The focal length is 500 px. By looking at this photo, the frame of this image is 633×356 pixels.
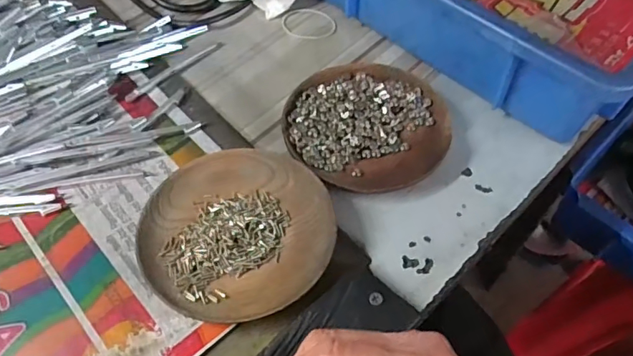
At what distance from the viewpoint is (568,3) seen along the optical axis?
454 millimetres

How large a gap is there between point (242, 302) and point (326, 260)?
5.2 centimetres

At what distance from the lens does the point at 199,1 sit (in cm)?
45.1

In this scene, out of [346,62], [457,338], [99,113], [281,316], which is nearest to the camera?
[281,316]

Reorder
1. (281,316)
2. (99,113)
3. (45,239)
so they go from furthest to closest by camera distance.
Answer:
(99,113)
(45,239)
(281,316)

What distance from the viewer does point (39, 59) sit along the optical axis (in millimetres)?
370

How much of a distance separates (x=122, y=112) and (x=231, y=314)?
18.7cm

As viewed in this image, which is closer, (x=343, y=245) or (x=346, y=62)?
(x=343, y=245)

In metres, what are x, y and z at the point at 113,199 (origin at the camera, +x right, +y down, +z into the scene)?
(-0.135, 0.014, 0.334)

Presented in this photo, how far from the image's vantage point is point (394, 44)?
0.42m

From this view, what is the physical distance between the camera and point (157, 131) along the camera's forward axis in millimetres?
362

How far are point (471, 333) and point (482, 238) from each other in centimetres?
20.9

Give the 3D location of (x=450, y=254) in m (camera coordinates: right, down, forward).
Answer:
(0.083, 0.048, 0.313)

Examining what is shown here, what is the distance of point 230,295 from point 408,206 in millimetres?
129

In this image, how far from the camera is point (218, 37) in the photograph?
430mm

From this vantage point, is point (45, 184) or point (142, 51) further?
point (142, 51)

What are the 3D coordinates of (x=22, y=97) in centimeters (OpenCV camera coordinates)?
(-20.8, -5.7, 35.6)

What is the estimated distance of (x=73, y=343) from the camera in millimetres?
279

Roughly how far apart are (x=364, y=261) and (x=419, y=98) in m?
0.13

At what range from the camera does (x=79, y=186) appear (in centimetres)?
33.8

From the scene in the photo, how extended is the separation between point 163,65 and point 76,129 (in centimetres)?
9.1

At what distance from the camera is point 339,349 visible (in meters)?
0.19

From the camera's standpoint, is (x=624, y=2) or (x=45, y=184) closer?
(x=45, y=184)
